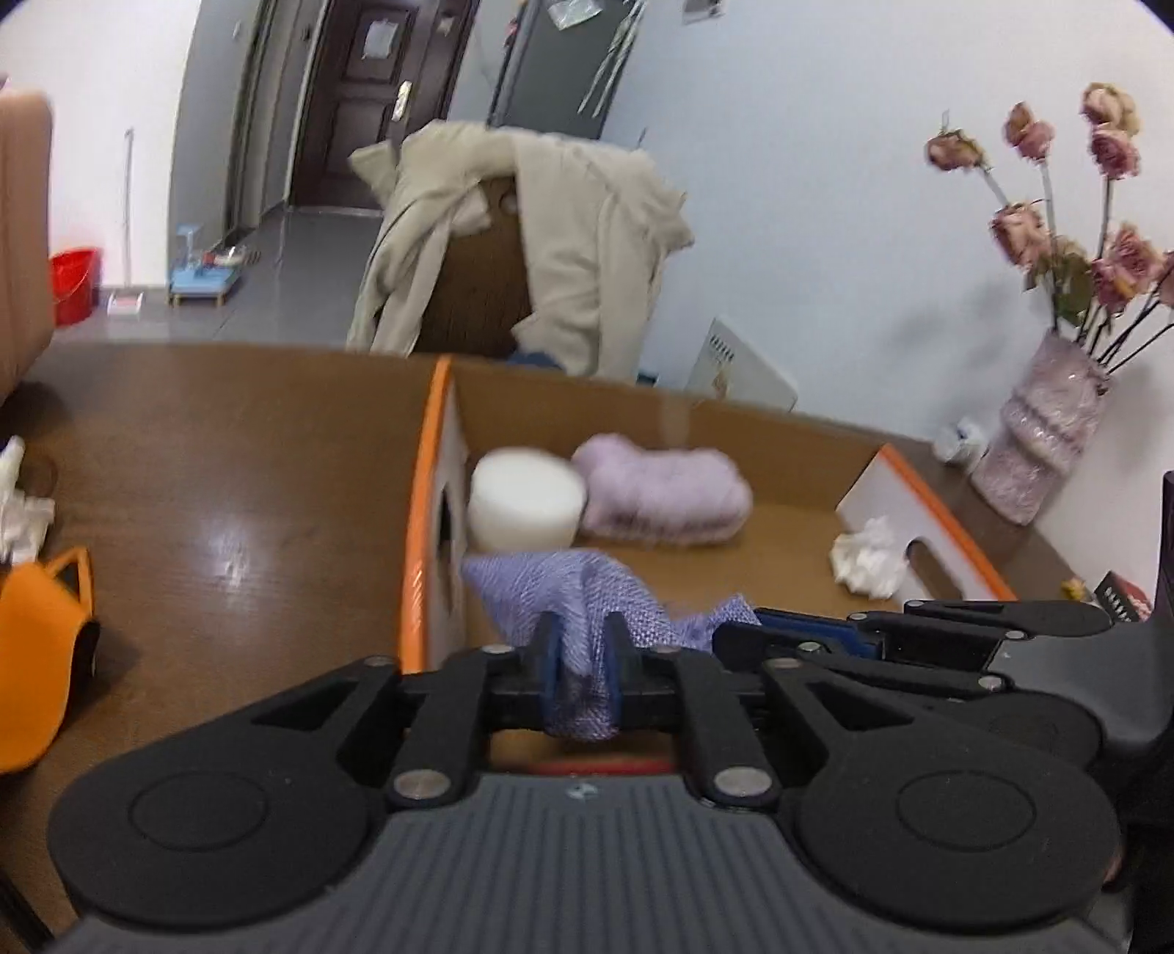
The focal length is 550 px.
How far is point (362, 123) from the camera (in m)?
3.283
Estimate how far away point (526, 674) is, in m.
0.098
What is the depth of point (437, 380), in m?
0.264
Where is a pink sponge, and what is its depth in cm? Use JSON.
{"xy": [642, 494], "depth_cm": 29.5}
